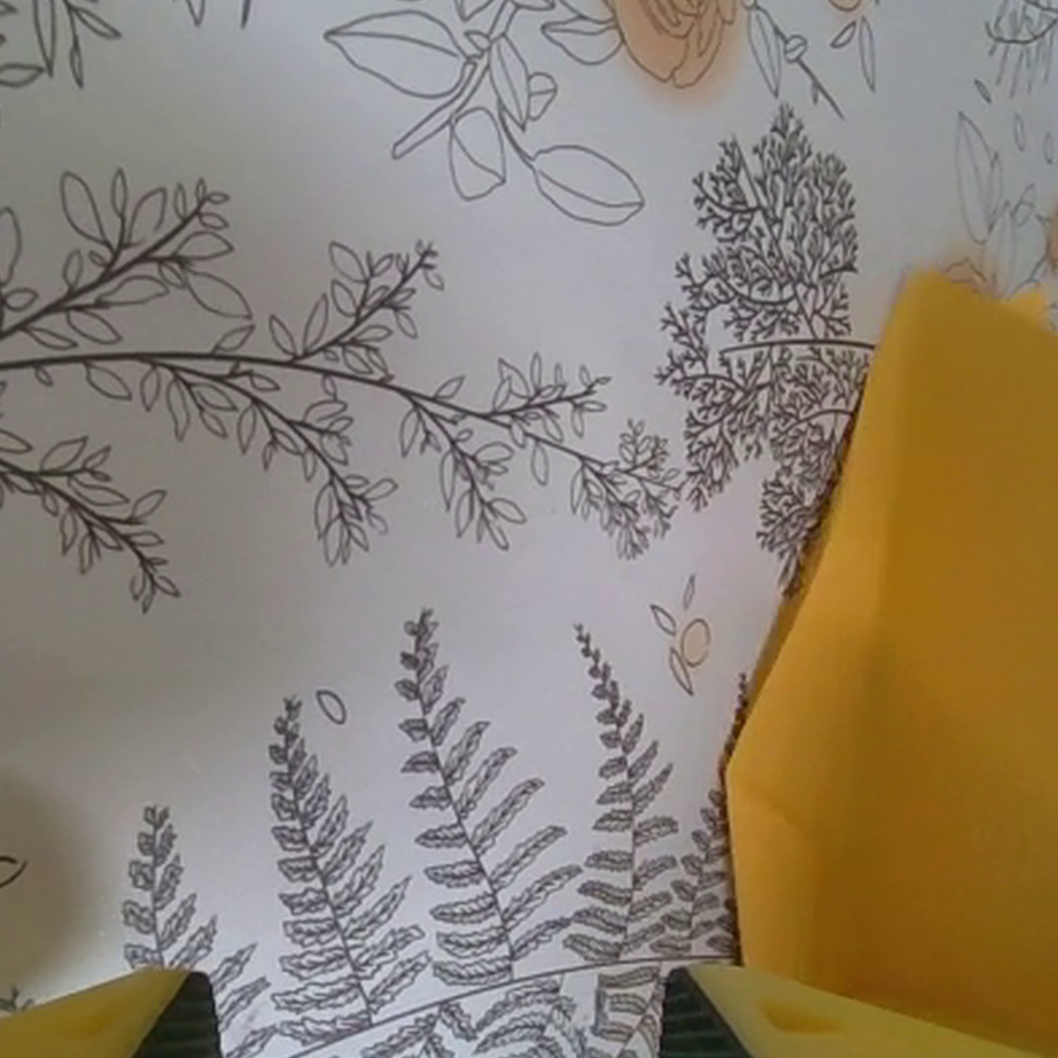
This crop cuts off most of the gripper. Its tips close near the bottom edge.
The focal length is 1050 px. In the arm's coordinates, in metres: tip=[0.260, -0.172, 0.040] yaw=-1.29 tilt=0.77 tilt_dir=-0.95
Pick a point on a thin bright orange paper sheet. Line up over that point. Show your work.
Thin bright orange paper sheet: at (1000, 768)
Spot straight below the gripper: (262, 905)
Offset right in the image ≈ 0.127 m
Offset up in the image ≈ -0.010 m, ignoring height (the point only appears above the landing spot because of the viewpoint)
Image right, in the arm's axes = (cos(yaw), sin(yaw)) = (cos(-1.29), sin(-1.29)) = (0.277, -0.961)
Image up, in the arm's axes = (-sin(yaw), cos(yaw)) = (0.961, 0.277)
Move = offset right × image right + offset up × image up = 0.127 × (0.277, -0.961) + (-0.010) × (0.961, 0.277) = (0.026, -0.125) m
Goal = tip + move = (0.260, -0.172) + (0.026, -0.125) = (0.286, -0.297) m
Distance to move = √(0.026² + (-0.125)²) = 0.128 m
Already lined up (within 0.02 m)? 0.128 ≥ 0.02, so no
